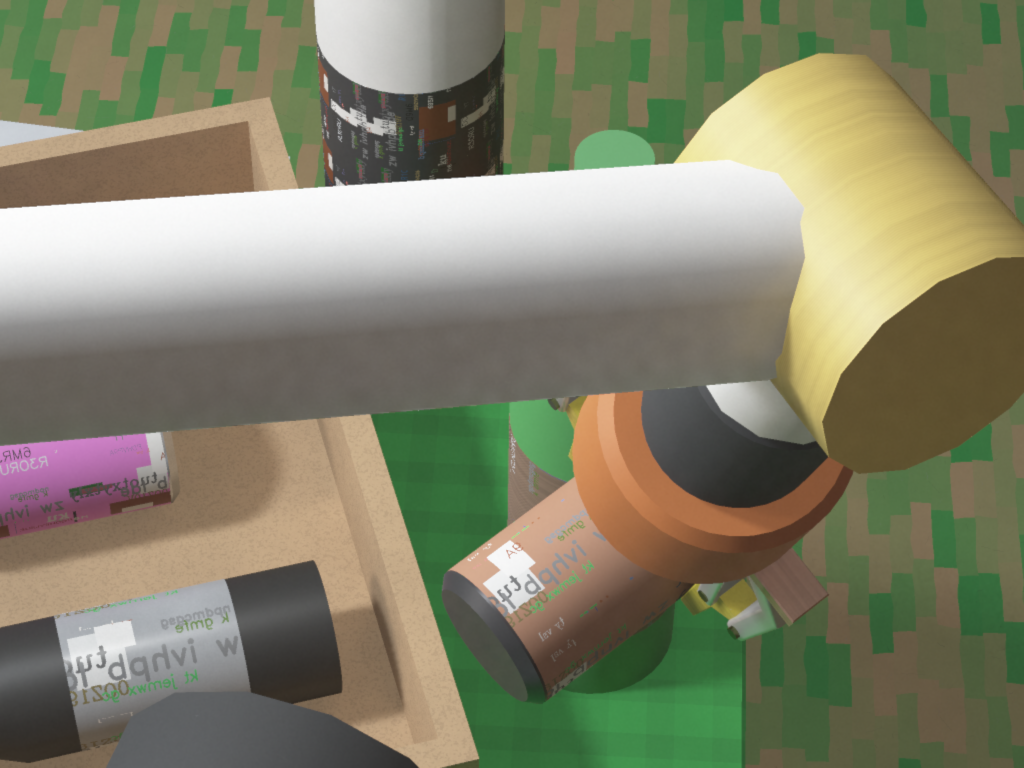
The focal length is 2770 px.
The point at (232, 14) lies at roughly 2.62m from the camera.
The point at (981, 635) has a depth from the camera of 2.16m.
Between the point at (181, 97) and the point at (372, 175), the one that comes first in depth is the point at (372, 175).
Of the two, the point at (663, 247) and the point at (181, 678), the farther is the point at (181, 678).
